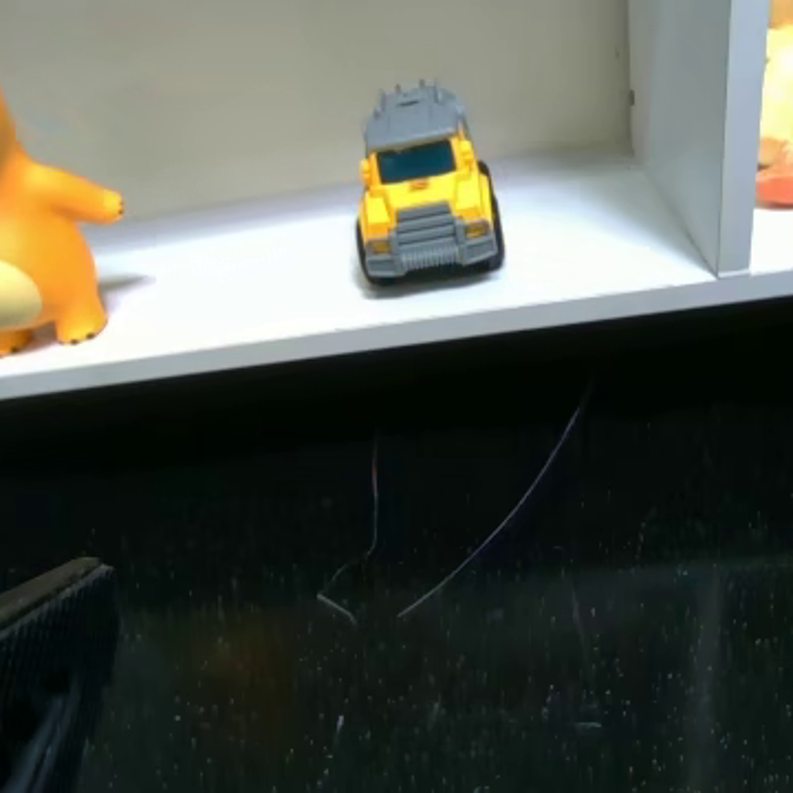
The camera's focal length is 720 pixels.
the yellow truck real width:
5.7 centimetres.
